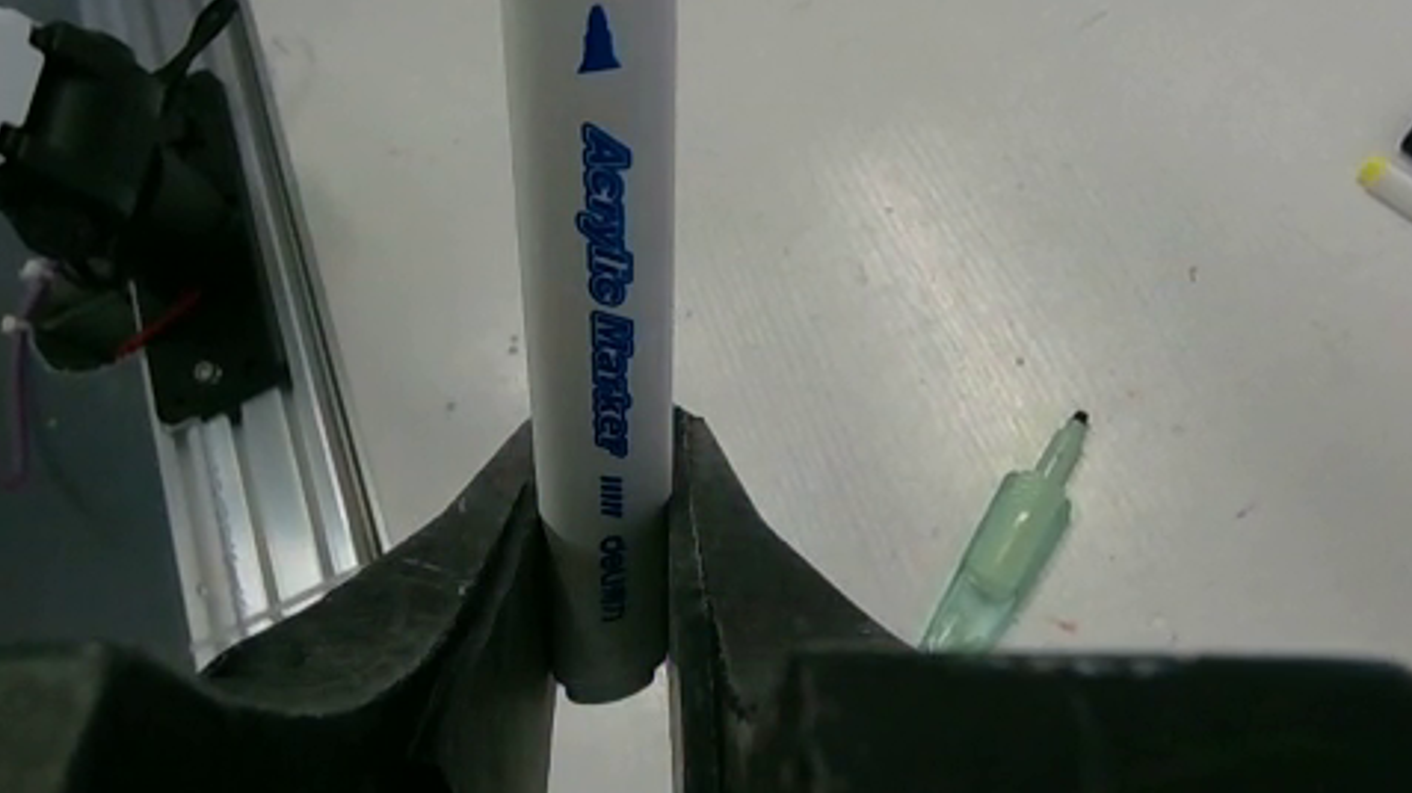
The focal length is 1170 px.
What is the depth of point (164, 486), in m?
0.564
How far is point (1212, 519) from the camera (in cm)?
42.7
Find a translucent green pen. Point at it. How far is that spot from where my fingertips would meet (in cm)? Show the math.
Where the fingertips would meet: pixel (613, 443), depth ≈ 14.9 cm
Translucent green pen: pixel (1031, 510), depth ≈ 43.5 cm
Forward = object depth - fingertip depth = 43.5 - 14.9 = 28.6 cm
Right of the fingertips ≈ 14.6 cm
Down from the fingertips ≈ 6.1 cm
Total distance = √(forward² + right² + down²) = √(28.6² + 14.6² + 6.1²) = 32.7 cm
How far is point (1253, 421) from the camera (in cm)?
43.4
